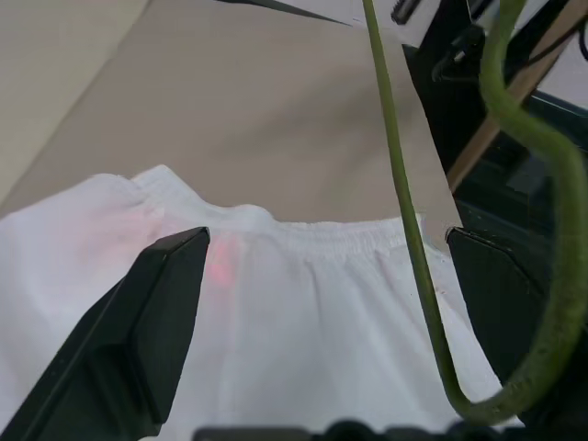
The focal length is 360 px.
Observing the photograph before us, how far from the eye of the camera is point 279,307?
0.793ft

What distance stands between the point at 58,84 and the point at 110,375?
1.355 ft

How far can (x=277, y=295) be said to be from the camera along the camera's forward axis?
0.809ft

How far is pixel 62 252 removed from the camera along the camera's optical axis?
23.6 cm

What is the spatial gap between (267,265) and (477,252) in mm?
184

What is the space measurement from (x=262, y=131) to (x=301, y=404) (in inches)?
10.37

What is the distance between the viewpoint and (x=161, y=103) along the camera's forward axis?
38.1 cm

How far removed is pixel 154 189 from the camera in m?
0.271

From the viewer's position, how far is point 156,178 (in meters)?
0.275

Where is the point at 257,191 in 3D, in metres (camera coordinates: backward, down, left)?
(-0.321, -0.026, 0.030)

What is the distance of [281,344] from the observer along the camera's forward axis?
22.7 cm

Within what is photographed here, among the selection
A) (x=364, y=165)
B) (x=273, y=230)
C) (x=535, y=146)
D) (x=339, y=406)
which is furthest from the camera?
(x=364, y=165)

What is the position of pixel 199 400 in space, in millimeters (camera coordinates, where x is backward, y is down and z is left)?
(-199, 99, 51)

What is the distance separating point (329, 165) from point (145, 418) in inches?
12.30

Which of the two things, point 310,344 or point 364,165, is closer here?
point 310,344

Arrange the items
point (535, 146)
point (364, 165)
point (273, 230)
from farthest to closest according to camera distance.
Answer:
point (364, 165) → point (273, 230) → point (535, 146)

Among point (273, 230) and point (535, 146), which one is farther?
point (273, 230)

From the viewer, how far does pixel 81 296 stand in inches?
8.76

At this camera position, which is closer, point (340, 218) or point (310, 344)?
point (310, 344)

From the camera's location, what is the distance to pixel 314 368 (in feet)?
0.731

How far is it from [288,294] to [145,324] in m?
0.189

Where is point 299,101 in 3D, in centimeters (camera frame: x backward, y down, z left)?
(-42.6, -14.1, -0.9)

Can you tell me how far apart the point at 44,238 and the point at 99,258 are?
40 millimetres
